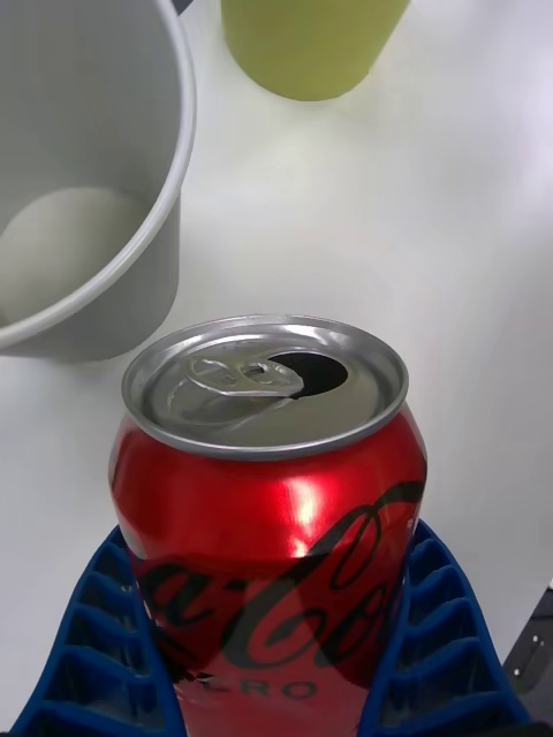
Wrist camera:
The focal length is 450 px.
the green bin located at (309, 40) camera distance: 36.2 cm
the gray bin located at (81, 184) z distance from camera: 39.2 cm
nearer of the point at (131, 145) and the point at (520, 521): the point at (131, 145)
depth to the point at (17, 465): 36.5 cm
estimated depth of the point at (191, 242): 41.0 cm
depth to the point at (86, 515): 36.9 cm
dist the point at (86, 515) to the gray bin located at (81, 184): 28.2 cm
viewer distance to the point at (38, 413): 37.2 cm
